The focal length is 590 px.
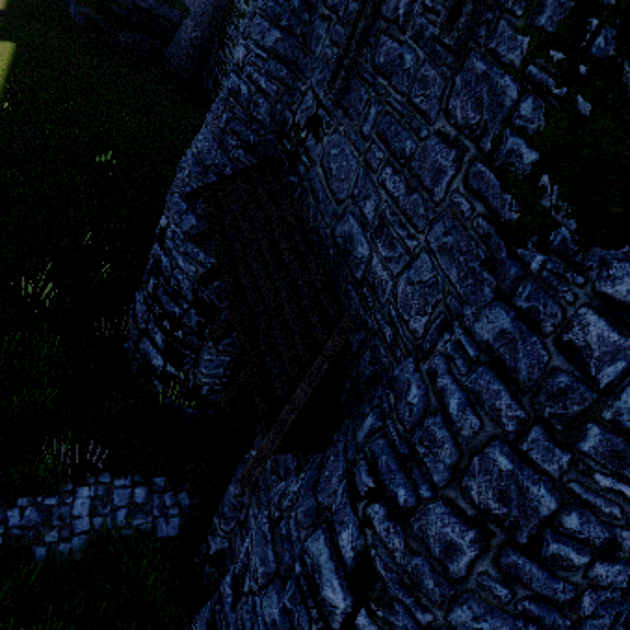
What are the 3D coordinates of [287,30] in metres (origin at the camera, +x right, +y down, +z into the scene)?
(-0.49, -5.19, 10.23)

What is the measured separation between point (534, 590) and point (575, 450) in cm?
130

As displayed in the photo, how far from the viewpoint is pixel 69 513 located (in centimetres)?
1153

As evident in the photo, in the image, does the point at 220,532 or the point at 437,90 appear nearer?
the point at 437,90

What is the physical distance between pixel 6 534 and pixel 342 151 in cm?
828

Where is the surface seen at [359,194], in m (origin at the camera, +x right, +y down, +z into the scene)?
(0.63, -1.64, 7.79)

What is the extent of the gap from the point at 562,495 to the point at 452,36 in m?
4.59

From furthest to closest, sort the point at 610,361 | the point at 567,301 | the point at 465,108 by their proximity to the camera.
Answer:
the point at 465,108, the point at 567,301, the point at 610,361

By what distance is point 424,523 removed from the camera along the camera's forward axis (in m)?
5.58

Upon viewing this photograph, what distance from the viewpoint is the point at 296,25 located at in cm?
1008

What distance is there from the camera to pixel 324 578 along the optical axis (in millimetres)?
6395

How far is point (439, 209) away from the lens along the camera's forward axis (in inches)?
243

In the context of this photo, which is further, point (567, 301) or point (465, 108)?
point (465, 108)

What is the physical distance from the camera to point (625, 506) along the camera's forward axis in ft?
15.1

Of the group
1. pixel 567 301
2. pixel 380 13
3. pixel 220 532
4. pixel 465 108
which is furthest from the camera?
pixel 220 532

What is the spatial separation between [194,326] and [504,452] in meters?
9.08

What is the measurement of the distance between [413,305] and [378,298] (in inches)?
29.4

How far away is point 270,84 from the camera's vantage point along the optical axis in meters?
10.6

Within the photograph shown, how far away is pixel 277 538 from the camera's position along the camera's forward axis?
24.6 ft

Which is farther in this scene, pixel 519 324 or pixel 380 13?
pixel 380 13

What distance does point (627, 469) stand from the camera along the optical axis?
4461mm

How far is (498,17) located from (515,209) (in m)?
2.06

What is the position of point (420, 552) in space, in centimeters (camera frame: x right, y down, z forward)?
(99, 206, 565)
